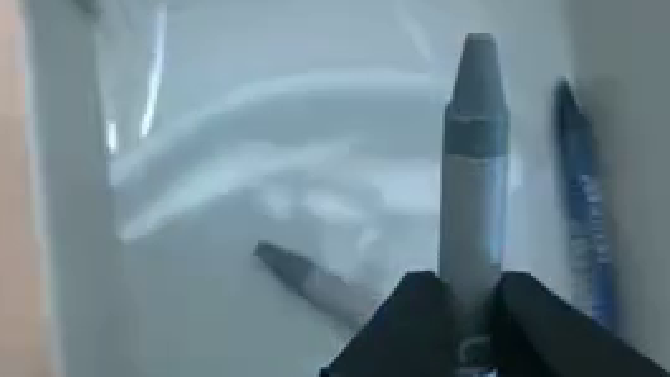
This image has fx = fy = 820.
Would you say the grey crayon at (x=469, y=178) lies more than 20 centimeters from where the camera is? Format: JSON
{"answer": false}
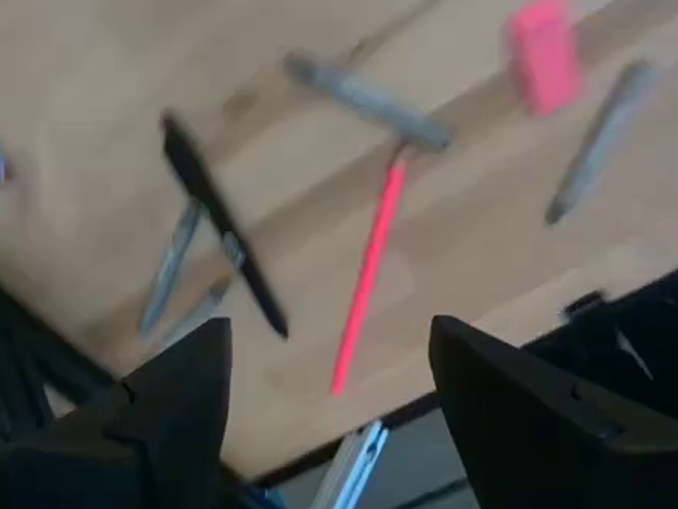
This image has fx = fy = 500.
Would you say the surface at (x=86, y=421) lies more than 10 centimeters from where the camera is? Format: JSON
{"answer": false}
